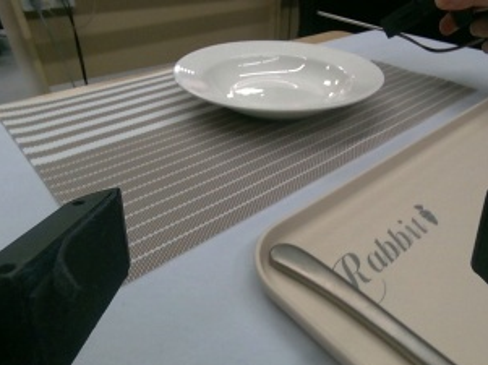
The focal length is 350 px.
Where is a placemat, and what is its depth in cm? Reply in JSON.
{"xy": [201, 163], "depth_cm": 27.9}
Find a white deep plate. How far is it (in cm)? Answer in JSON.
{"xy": [271, 78], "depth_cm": 41.8}
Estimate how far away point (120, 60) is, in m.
1.44
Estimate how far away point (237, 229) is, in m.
0.22
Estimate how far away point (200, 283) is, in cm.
18.6
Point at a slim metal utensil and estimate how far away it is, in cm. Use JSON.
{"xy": [292, 261], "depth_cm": 18.7}
